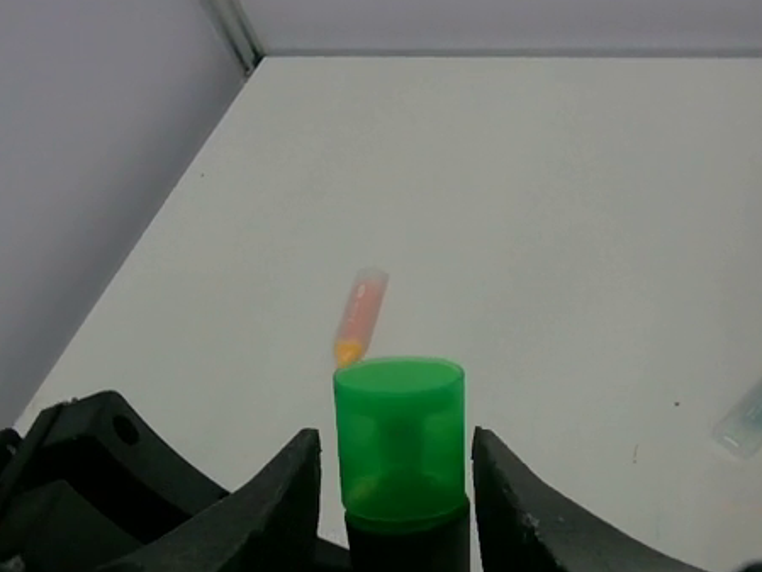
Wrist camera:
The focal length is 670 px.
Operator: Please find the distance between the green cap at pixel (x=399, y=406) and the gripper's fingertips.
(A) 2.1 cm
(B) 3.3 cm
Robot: A
